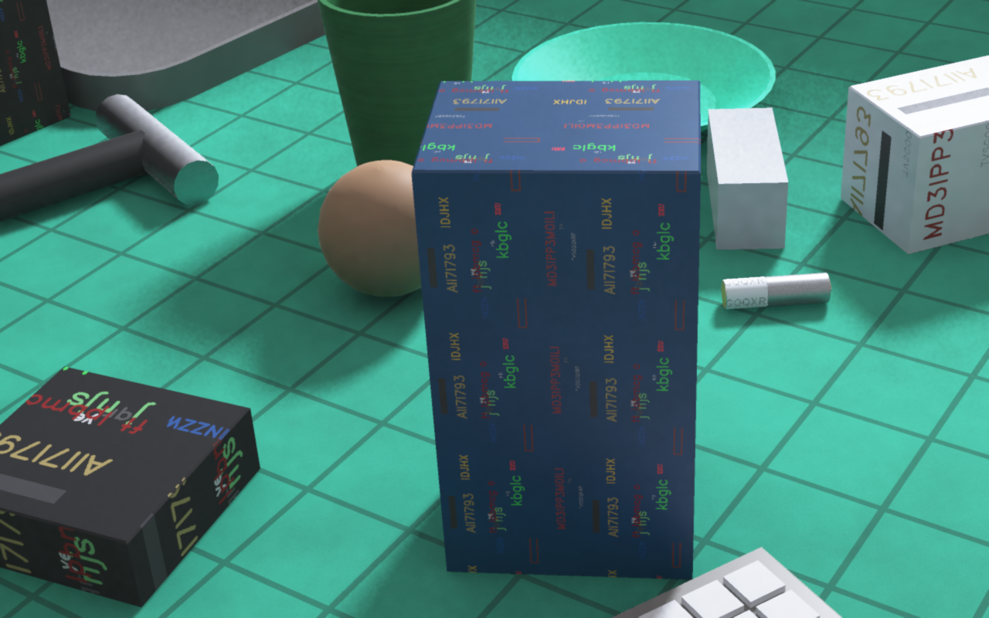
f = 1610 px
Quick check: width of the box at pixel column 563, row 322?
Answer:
approx. 0.09 metres
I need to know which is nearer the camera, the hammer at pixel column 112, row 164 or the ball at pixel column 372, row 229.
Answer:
the ball
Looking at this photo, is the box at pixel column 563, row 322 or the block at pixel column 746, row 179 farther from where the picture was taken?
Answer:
the block
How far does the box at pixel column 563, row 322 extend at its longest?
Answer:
approx. 0.19 metres
